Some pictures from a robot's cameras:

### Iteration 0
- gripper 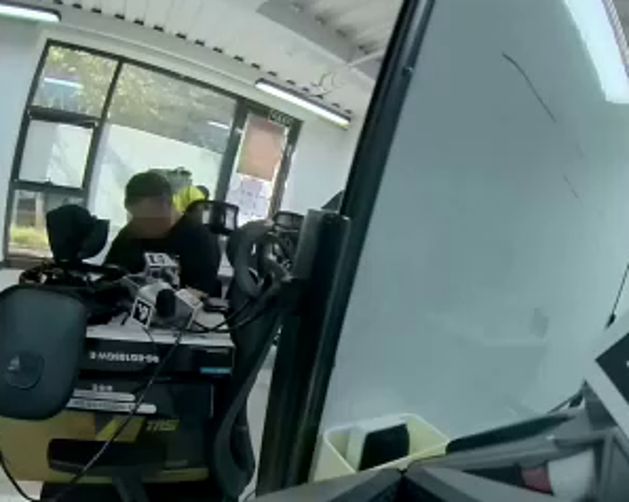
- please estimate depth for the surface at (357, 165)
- 21.3 centimeters

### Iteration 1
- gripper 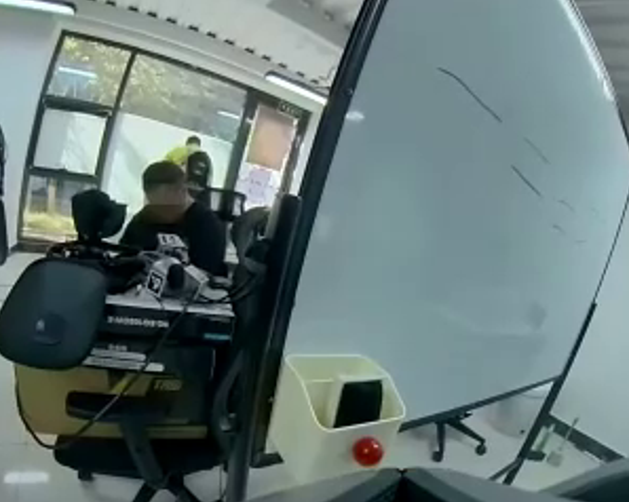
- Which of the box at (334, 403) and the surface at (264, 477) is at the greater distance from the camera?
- the surface at (264, 477)
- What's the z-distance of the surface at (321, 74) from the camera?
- 355.7 centimeters
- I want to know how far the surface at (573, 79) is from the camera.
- 47.9 centimeters
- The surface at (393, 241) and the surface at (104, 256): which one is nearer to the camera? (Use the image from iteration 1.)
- the surface at (393, 241)
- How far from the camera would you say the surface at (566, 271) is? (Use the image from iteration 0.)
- 44.1 centimeters
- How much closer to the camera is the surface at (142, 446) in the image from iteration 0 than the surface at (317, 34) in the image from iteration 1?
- 206.3 centimeters
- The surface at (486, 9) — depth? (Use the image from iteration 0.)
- 23.0 centimeters
